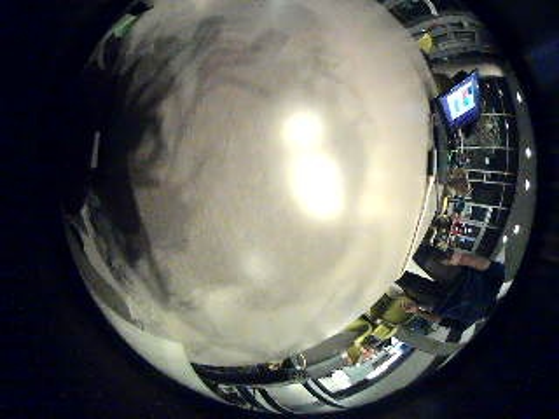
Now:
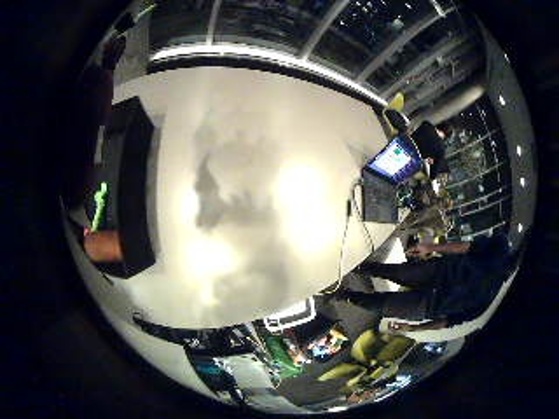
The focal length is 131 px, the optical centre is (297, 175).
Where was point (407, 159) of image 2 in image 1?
[472, 106]
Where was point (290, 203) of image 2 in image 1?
[369, 154]
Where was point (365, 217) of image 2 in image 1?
[438, 178]
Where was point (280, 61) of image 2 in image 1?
out of view
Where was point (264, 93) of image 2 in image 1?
out of view
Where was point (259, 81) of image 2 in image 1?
out of view
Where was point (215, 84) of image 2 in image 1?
out of view
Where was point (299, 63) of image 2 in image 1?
out of view
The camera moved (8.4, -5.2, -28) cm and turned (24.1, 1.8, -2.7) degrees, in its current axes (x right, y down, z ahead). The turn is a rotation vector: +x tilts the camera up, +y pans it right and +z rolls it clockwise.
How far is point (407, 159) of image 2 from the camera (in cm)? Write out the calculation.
In image 1: (472, 106)
Lens distortion: too large to triangulate
Depth ≈ 55.1 cm
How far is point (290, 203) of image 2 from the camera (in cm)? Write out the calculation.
In image 1: (369, 154)
Lens distortion: too large to triangulate
Depth ≈ 39.4 cm
